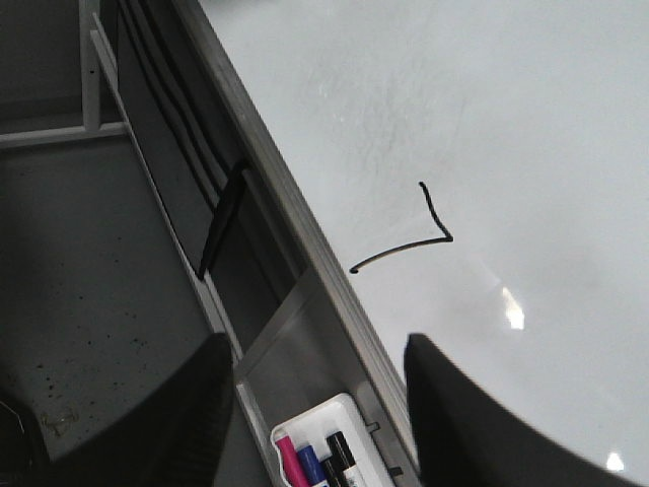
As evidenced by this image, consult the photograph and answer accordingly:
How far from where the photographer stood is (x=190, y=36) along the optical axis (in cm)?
44.5

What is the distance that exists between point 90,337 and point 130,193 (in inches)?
14.99

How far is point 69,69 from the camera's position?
3.516 feet

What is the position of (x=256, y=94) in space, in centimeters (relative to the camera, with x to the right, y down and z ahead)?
(-5.9, -11.4, 40.9)

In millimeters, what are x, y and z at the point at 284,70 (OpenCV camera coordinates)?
(-35, -131, 401)

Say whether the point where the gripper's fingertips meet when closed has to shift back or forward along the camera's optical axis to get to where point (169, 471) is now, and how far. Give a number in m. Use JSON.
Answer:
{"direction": "back", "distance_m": 0.050}

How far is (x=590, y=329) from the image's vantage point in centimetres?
28.8

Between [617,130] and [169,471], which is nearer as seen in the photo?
[169,471]

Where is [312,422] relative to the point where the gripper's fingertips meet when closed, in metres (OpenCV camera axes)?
(-0.015, 0.141, 0.337)

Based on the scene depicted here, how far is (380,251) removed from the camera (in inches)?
13.70

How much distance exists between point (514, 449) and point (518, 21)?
12.78 inches

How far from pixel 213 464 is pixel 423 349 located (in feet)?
0.152

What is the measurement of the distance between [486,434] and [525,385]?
0.828 feet

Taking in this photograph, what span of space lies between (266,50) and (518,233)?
248mm

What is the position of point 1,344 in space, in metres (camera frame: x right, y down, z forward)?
(-0.654, 0.223, 1.002)

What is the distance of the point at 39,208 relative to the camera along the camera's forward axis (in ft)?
3.868

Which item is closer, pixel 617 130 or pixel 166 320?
pixel 617 130

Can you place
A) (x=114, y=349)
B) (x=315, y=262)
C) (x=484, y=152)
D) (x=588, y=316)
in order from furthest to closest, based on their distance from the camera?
(x=114, y=349) > (x=315, y=262) > (x=484, y=152) > (x=588, y=316)

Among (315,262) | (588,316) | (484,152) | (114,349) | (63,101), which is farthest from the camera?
(63,101)

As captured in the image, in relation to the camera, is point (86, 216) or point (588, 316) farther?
point (86, 216)

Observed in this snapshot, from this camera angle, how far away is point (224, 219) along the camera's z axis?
0.614m

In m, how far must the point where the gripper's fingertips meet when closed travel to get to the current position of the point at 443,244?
0.228

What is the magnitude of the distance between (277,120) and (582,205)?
229mm

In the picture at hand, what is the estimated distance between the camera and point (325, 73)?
0.385 m

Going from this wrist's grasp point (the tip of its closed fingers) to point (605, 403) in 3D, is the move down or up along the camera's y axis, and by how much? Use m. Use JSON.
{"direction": "down", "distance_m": 0.063}

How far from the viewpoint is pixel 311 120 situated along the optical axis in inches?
15.17

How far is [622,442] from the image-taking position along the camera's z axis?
275mm
